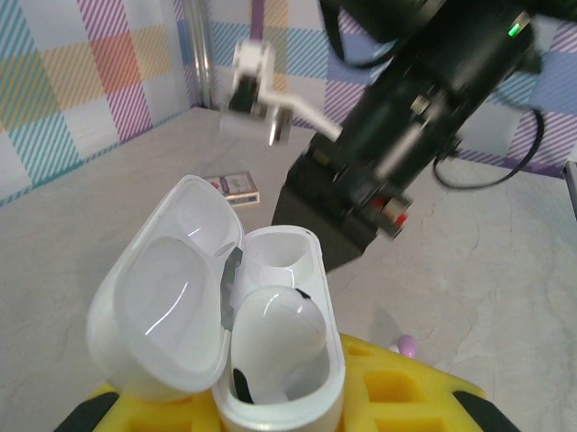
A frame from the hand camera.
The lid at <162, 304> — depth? Roughly 5.3 centimeters.
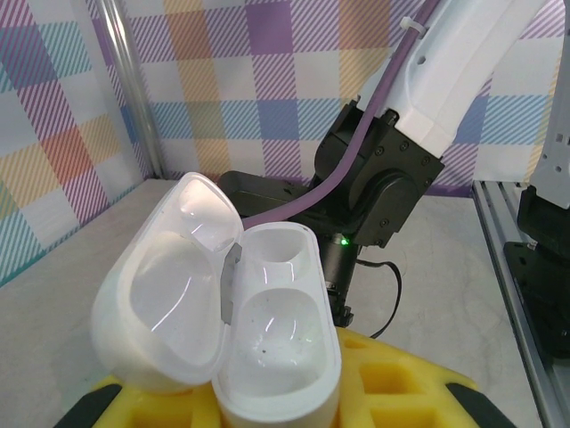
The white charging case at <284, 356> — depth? Roughly 6.2 centimeters.
